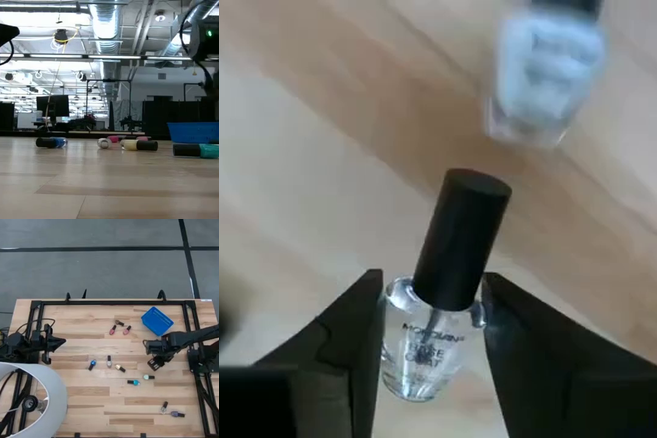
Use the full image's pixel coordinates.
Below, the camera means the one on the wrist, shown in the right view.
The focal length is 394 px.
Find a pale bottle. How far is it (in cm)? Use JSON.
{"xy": [545, 61], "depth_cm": 10.1}
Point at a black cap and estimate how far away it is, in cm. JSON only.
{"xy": [434, 303], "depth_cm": 8.8}
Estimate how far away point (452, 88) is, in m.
0.11
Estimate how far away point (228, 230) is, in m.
0.13
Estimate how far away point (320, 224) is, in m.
0.13
